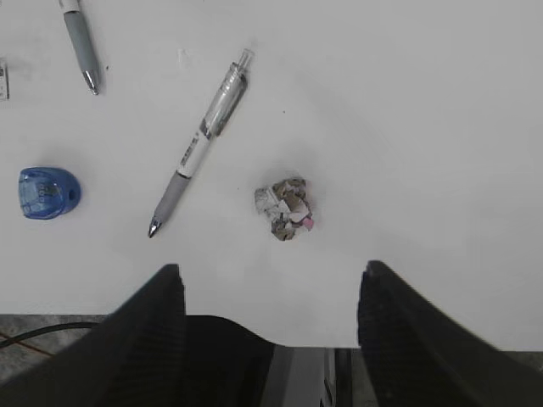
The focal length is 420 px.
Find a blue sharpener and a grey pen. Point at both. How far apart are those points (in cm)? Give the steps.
Blue sharpener: pixel (47, 192), depth: about 30.2 cm
Grey pen: pixel (199, 144), depth: about 28.6 cm
Difference in the image plane: about 11.6 cm
Depth difference = 30.2 - 28.6 = 1.6 cm
Distance = sqrt(difference in the image plane^2 + depth difference^2) = sqrt(11.6^2 + 1.6^2) = 11.7 cm
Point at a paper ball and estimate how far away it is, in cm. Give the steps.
Position in the image: (286, 208)
Edges: (264, 213), (308, 205)
Apparent size = sqrt((308 - 264)^2 + (213 - 205)^2) = 45 px
True size: about 3.0 cm
Depth = focal length * true size / apparent size = 420 * 3.0 / 45 = 28.0 cm
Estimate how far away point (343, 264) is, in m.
0.296
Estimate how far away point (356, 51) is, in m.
0.269
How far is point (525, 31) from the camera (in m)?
0.252
